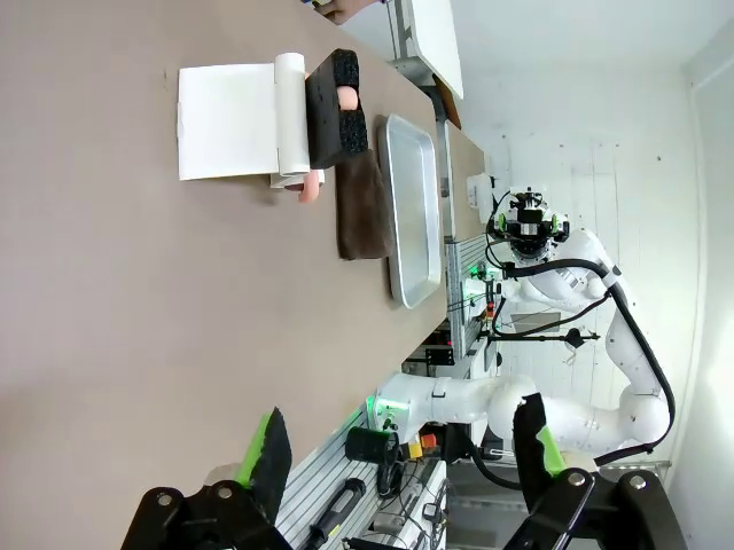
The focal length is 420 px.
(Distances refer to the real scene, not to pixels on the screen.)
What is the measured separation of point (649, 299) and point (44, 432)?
13.055 ft

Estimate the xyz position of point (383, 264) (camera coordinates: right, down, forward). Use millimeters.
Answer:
(29, -29, 713)

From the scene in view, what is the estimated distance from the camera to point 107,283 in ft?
0.84

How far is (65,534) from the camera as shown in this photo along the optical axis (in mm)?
196

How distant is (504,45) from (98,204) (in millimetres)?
3443

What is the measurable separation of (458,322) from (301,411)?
1.71 metres

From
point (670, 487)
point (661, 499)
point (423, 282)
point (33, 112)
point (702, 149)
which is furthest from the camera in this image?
point (670, 487)

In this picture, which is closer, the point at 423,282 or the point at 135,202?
the point at 135,202

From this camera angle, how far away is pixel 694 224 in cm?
279.8

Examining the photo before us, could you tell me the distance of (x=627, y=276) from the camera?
3165 millimetres

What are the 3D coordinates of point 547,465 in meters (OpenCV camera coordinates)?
(0.047, 0.048, 0.094)

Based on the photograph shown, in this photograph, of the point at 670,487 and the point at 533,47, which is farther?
the point at 670,487

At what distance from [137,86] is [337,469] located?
0.82 metres

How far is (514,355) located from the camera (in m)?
3.71

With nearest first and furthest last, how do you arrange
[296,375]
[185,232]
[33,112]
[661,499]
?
1. [661,499]
2. [33,112]
3. [185,232]
4. [296,375]

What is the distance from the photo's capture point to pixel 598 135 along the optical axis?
9.979ft

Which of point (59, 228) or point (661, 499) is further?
point (59, 228)

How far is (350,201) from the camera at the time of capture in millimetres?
574

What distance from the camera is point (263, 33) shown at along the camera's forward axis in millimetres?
408

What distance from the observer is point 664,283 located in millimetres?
3016

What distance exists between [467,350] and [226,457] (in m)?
2.00

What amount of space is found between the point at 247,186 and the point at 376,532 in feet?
3.21

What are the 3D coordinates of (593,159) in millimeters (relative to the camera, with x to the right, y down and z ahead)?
(1946, -1042, 3108)
